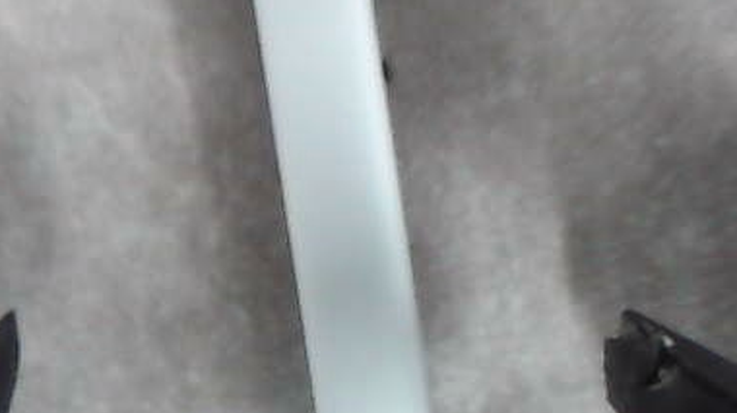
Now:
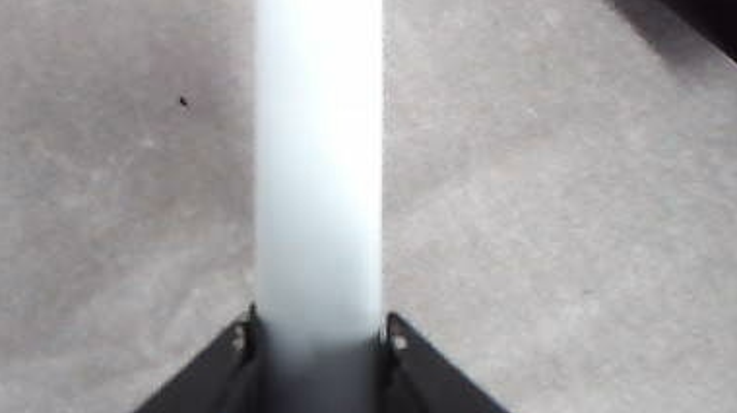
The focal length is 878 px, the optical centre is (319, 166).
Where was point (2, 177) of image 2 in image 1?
[13, 151]
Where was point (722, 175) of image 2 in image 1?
out of view
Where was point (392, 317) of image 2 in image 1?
on the gripper
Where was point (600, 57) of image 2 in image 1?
out of view
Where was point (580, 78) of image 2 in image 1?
out of view
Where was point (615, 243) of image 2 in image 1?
out of view
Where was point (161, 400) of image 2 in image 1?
on the gripper
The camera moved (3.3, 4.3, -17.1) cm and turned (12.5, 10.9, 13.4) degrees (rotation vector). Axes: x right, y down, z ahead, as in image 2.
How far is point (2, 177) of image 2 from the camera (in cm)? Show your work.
In image 1: (13, 151)
Lens distortion: small
Corrected for the turn = (13, 151) rotated by (-12.5, -10.9, -13.4) degrees = (-173, 454)
Disparity in y = 454 - 177 = 277 px
Pixels from centre = 454 - 166 = 288 px
Depth = (focal length * move down - pixels from centre * move ahead) / disparity = (878 * 4.3 - 288 * (-17.1)) / 277 = (3775.4 - (-4924.8)) / 277 = 8700.2 / 277 = 31.4 cm
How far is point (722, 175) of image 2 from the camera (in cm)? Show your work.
In image 1: out of view, so can't triangulate
Estimated depth ≈ 34.8 cm
